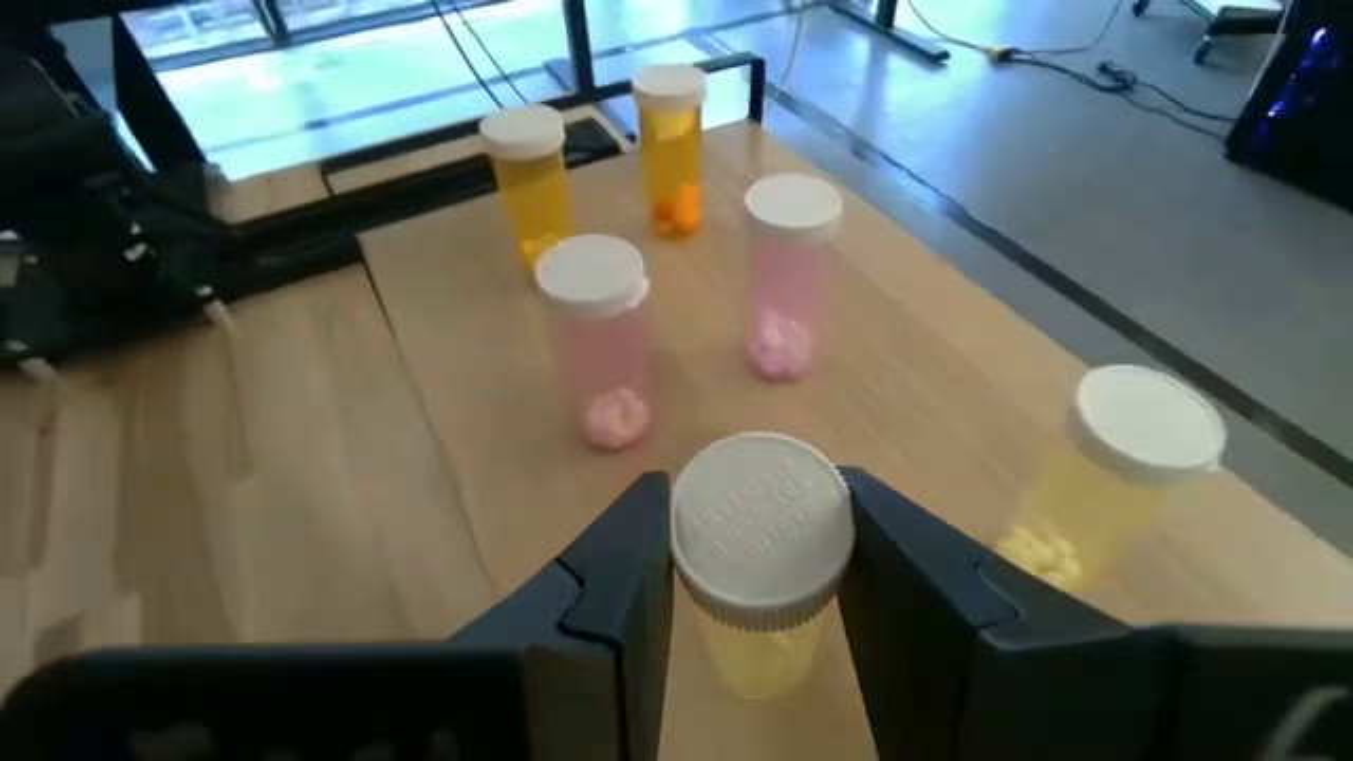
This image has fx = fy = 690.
Looking from the camera, should the label 'the pink bottle located at (588, 271) is on the left of the pale yellow bottle located at (1144, 440)' be rejected? no
Is this statement true or false: the white cap located at (764, 525) is not to the left of the pale yellow bottle located at (1144, 440)? false
Which wording, closer to or farther from, turns 'the white cap located at (764, 525) is ___ the lens than the pink bottle located at (588, 271)' into a correct statement? closer to
